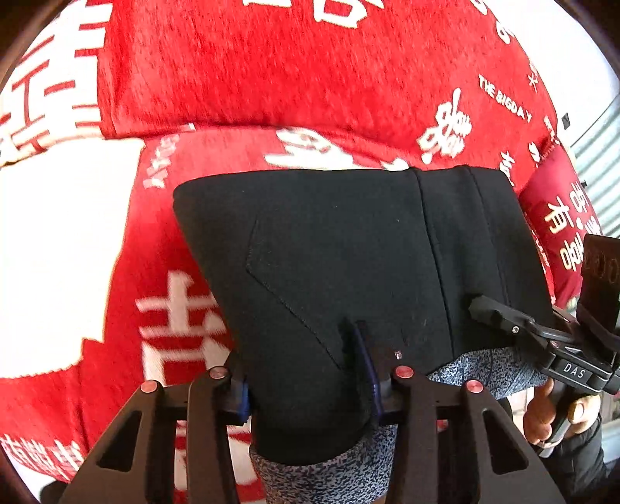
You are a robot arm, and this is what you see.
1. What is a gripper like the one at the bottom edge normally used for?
It is normally used for grasping and holding objects.
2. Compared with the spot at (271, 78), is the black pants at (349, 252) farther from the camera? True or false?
false
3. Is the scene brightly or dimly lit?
The scene is brightly lit, with a white area on the left that looks washed out.
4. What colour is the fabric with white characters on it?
The fabric with white characters is red.
